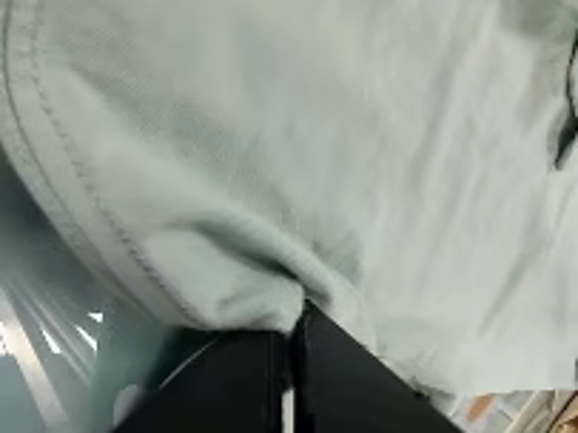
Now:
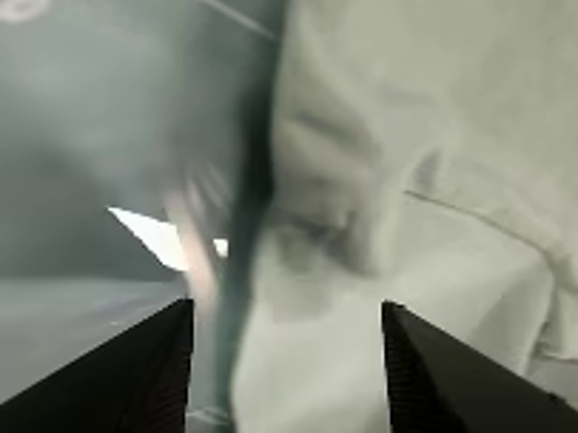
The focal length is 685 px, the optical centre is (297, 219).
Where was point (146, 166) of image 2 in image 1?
out of view
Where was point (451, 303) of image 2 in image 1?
out of view
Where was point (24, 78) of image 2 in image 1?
out of view
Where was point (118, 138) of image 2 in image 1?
out of view
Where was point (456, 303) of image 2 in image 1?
out of view
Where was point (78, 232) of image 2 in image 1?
out of view
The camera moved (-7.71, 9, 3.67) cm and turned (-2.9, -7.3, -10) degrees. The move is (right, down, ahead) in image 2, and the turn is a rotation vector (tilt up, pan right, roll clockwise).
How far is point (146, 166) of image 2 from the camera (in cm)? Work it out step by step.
Same point in image 1: out of view, so can't triangulate
Estimated depth ~ 14.9 cm
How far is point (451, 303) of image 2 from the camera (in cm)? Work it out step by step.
Same point in image 1: out of view, so can't triangulate
Estimated depth ~ 27.1 cm
